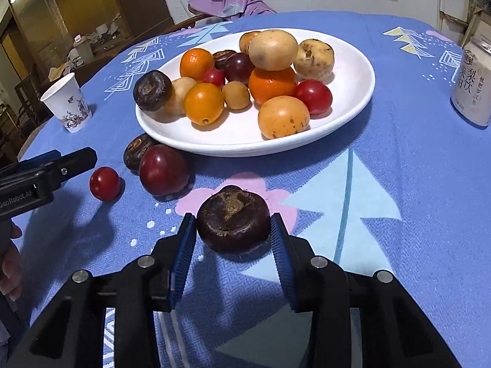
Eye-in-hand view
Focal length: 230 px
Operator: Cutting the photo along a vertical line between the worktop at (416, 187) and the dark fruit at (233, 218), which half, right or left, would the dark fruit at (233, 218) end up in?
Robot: Left.
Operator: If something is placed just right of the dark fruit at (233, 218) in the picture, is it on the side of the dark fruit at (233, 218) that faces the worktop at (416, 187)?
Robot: Yes.
